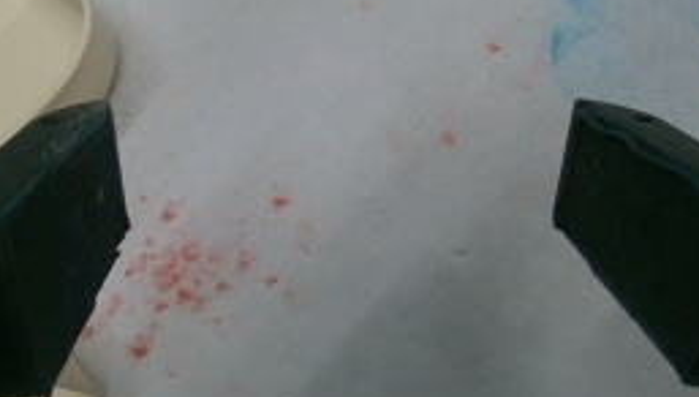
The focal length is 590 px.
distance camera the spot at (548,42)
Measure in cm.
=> 15.3 cm.
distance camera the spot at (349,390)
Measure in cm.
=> 13.0 cm.
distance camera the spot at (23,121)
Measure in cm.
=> 17.2 cm.
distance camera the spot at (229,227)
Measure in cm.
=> 15.4 cm.
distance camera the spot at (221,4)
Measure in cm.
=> 19.0 cm.
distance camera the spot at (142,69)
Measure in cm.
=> 18.6 cm.
